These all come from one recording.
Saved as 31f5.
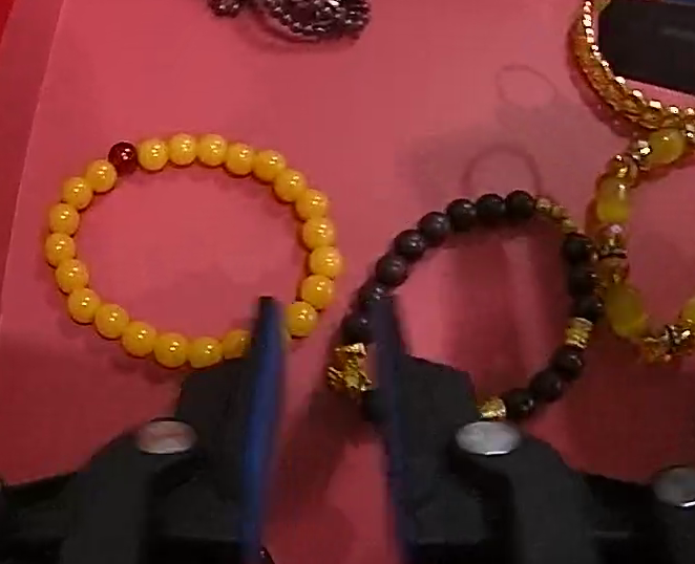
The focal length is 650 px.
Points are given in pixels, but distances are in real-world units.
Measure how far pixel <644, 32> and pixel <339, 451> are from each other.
approx 0.109 m

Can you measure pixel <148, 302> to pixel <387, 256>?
My estimate is 0.055 m.

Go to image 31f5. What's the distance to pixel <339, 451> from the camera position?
Its depth is about 0.135 m.

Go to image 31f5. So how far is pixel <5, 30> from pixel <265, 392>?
Close to 0.103 m.

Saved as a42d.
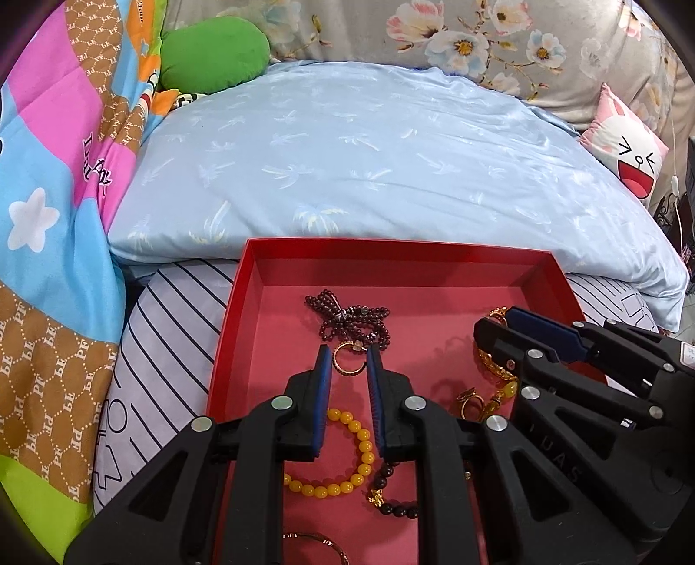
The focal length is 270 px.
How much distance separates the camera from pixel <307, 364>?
About 0.166 m from the camera.

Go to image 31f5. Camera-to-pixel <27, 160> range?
Approximately 0.146 m.

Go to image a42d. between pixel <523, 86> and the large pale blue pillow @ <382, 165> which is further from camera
Pixel <523, 86> is further away.

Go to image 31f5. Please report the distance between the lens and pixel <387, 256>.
0.148 m from the camera.

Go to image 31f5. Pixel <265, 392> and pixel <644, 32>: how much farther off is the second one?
Pixel <644, 32> sits 0.022 m further back.

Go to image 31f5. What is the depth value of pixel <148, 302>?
0.139 m, roughly.

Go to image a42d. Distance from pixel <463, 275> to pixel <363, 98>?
About 0.405 m.

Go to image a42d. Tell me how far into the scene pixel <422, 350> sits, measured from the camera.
That's 0.176 m.

